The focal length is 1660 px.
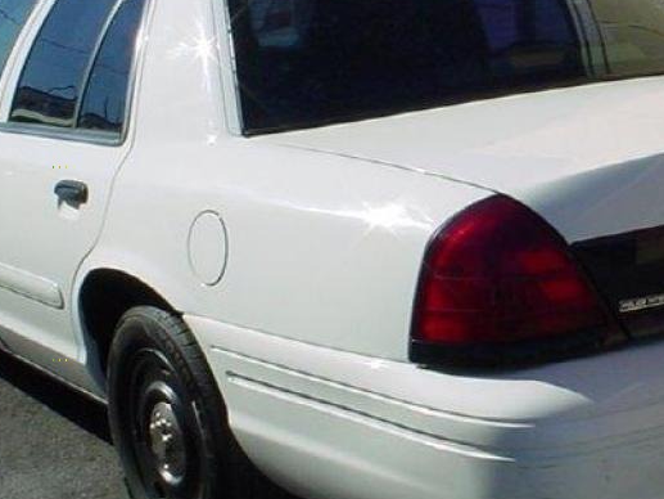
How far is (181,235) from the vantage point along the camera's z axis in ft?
13.3

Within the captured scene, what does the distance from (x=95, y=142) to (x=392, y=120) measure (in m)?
0.96

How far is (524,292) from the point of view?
328 cm

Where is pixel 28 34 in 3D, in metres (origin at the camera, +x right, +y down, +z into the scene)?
(-0.95, -0.68, 5.29)

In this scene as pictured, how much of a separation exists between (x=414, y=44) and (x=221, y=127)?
60 centimetres

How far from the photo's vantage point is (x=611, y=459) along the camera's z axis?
10.4 ft

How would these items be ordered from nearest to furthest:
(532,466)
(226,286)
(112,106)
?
1. (532,466)
2. (226,286)
3. (112,106)

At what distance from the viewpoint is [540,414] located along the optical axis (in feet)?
10.4

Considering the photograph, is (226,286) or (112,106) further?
(112,106)

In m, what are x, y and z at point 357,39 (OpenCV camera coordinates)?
(0.07, -0.55, 4.34)

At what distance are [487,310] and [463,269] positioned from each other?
3.7 inches

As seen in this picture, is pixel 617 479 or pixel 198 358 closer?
pixel 617 479

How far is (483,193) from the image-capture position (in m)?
3.35

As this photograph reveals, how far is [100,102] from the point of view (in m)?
4.68

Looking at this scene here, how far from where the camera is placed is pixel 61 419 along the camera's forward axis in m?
5.79

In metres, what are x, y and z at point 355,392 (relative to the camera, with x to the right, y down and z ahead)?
(0.05, 0.30, 3.46)

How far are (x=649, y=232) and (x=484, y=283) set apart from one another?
36cm

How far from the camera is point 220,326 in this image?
3880mm

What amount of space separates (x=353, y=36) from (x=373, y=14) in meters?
0.11

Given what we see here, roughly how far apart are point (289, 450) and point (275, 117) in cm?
87

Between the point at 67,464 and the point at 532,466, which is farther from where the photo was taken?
the point at 67,464

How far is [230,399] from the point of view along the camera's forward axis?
390 centimetres

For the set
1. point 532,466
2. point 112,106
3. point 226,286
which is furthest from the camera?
point 112,106
